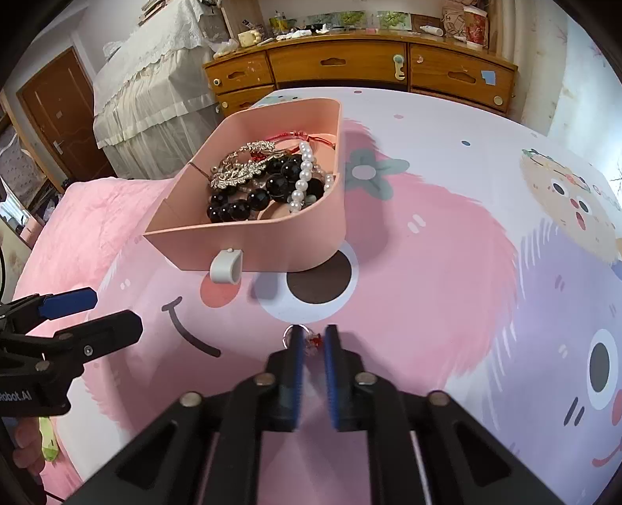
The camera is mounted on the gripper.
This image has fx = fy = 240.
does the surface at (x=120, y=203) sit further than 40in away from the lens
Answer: No
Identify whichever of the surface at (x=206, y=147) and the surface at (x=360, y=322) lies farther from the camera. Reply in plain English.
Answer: I'd go with the surface at (x=206, y=147).
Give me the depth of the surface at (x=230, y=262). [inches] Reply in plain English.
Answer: It's roughly 5.2in from the lens.
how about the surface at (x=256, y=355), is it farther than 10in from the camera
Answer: No
